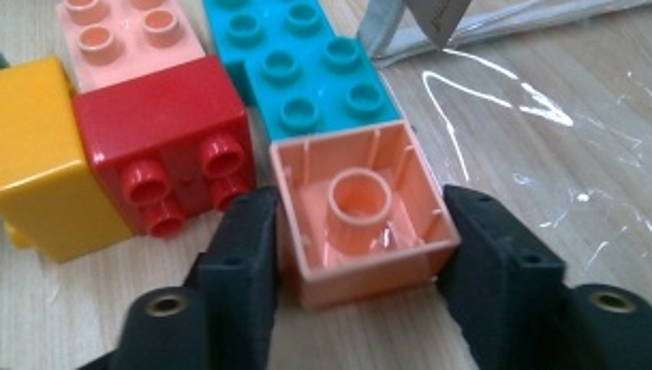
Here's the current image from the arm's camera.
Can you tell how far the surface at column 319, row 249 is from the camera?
Estimated at 9.0 cm.
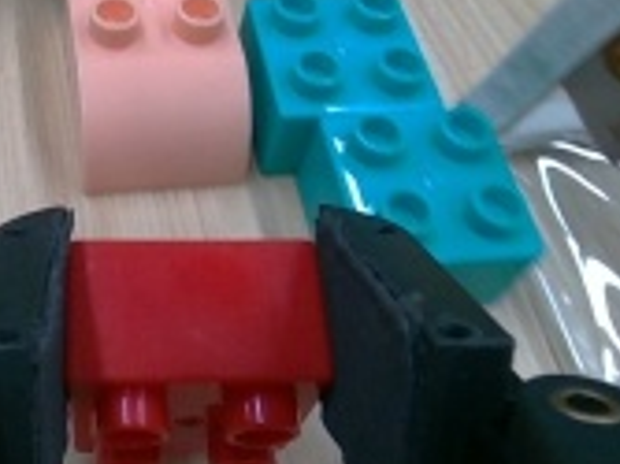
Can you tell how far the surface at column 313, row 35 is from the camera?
Estimated at 15.8 cm.
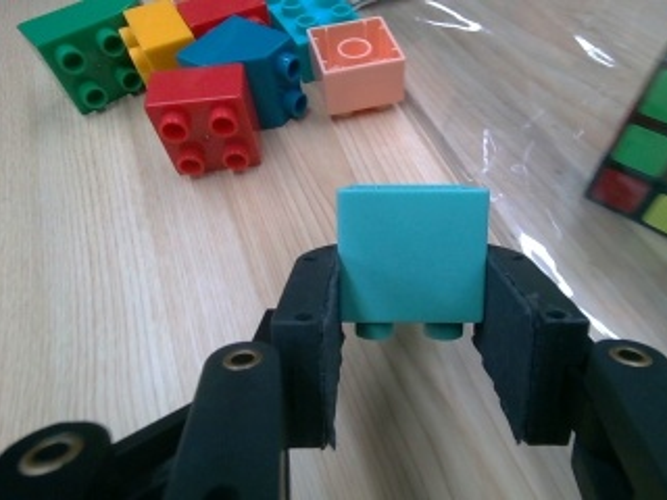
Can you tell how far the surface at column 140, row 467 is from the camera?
Estimated at 6.3 cm.
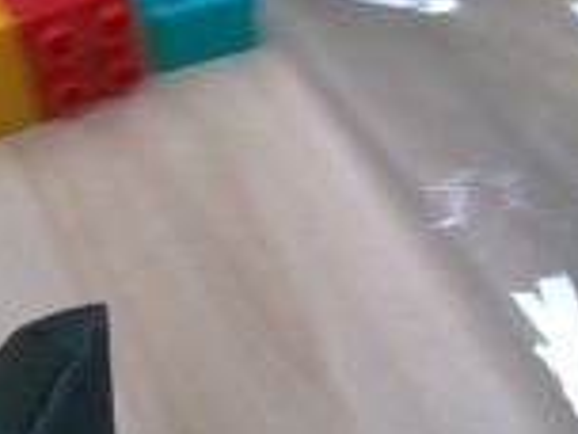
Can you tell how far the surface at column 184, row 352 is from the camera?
Estimated at 17.9 cm.
